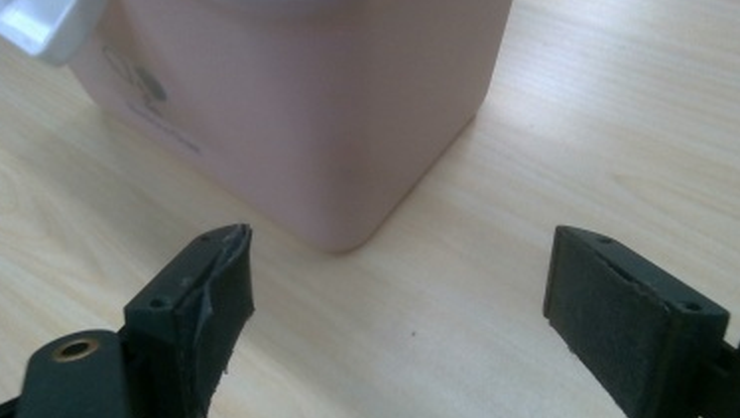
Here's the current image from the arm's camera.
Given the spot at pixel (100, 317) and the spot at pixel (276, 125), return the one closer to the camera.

The spot at pixel (276, 125)

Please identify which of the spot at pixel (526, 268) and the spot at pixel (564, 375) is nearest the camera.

The spot at pixel (564, 375)

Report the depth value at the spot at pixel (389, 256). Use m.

About 0.204 metres

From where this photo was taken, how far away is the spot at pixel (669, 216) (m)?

About 0.215 metres

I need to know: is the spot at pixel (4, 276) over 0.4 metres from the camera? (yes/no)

No

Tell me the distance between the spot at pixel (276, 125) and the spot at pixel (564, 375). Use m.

About 0.146 metres

